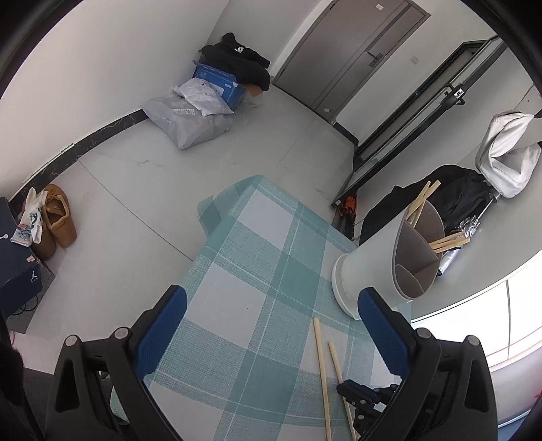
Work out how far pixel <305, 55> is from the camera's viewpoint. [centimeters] 166.0 centimeters
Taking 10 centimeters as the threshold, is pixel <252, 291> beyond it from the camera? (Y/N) Y
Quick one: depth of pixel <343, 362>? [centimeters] 23.8 centimeters
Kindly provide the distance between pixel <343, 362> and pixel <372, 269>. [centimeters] 13.8 centimeters
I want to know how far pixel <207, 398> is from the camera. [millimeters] 145 millimeters
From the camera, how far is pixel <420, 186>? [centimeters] 54.7 centimeters
